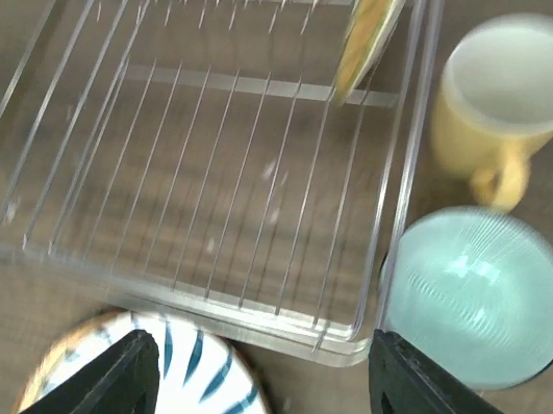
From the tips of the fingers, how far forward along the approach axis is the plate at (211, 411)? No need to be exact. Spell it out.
one hundred twenty-four millimetres
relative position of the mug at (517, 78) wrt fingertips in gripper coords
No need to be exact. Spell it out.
right one hundred eighty-one millimetres / up thirty-four millimetres / forward two hundred thirty-one millimetres
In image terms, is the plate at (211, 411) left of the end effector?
yes
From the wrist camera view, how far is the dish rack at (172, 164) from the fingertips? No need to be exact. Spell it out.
three hundred twenty-four millimetres
